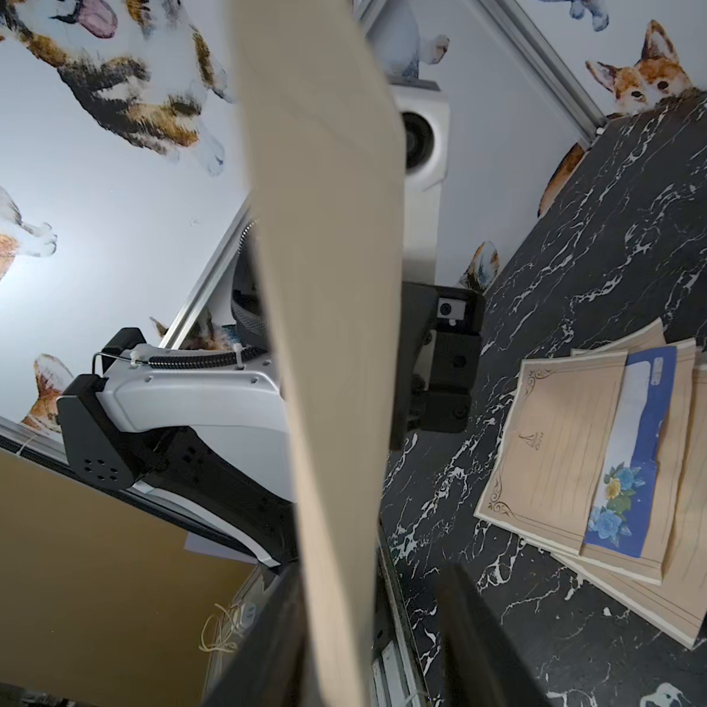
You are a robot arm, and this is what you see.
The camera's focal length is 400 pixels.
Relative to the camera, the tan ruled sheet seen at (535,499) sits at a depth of 0.40 meters.
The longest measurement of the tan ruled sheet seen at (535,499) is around 0.19 meters.
